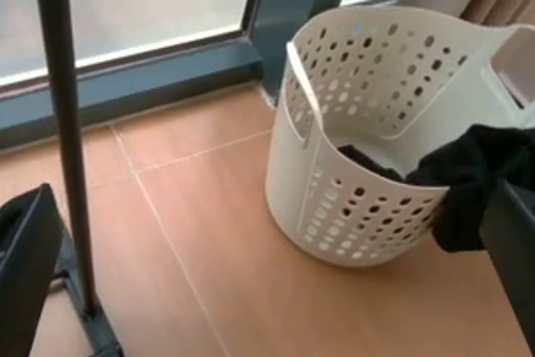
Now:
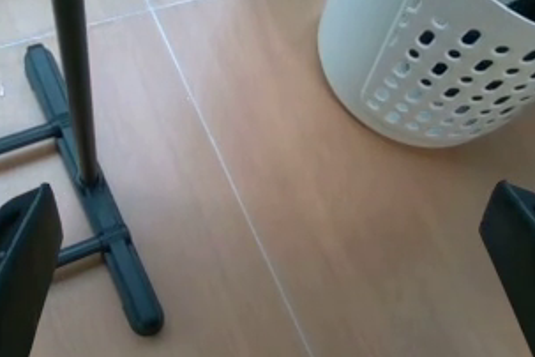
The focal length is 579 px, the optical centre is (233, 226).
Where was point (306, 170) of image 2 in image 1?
[261, 291]
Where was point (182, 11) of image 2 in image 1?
[160, 172]
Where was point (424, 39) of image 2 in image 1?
[330, 193]
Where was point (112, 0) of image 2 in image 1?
[105, 167]
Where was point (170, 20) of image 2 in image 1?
[150, 179]
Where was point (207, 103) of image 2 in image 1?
[181, 242]
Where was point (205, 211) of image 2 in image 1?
[182, 328]
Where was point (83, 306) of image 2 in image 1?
out of view
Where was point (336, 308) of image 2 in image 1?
out of view
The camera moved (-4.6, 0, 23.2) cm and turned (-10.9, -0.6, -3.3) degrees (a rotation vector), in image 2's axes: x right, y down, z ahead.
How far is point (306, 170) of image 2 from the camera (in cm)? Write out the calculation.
Same point in image 1: (261, 291)
Lens distortion: small
Corrected for the turn = (261, 291) rotated by (10.9, 0.6, 3.3) degrees = (266, 182)
Shift in x = 266 - 306 = -40 px
Pixels from centre = 266 - 233 = 33 px
Depth = (focal length × move right - pixels from centre × move ahead) / shift = (579 × (-4.6) - 33 × 23.2) / (-40) = (-2663.4 - 765.6) / (-40) = -3429 / (-40) = 85.7 cm
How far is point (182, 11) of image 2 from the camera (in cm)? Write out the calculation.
Same point in image 1: (160, 172)
Lens distortion: small
Corrected for the turn = (160, 172) rotated by (10.9, 0.6, 3.3) degrees = (170, 54)
Shift in y = 54 - 11 = 43 px
Pixels from centre = 54 - 226 = -172 px
Depth = (focal length × move down - pixels from centre × move ahead) / shift = (579 × 0 - (-172) × 23.2) / 43 = (0 - (-3990.4)) / 43 = 3990.4 / 43 = 92.8 cm
